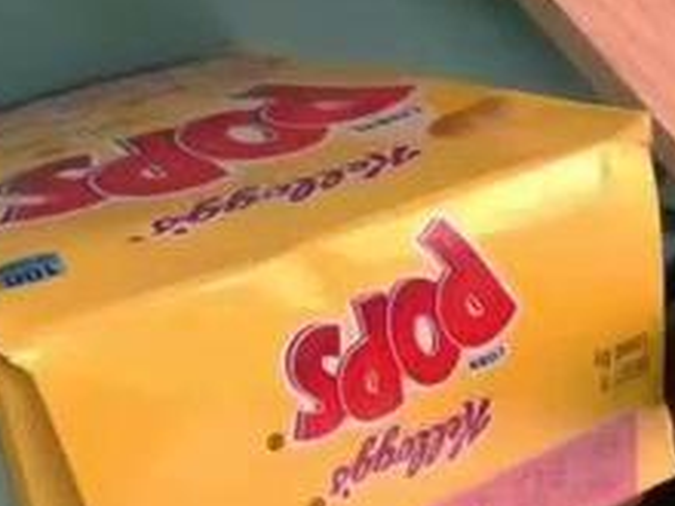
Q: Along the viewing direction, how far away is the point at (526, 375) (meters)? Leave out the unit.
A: 0.113
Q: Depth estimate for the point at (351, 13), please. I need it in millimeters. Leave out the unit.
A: 222
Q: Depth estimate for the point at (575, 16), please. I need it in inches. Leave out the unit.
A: 7.6
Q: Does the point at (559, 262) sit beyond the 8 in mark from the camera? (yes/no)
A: No.
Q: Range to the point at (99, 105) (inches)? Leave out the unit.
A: 7.0
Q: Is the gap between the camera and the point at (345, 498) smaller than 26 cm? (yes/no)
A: Yes.
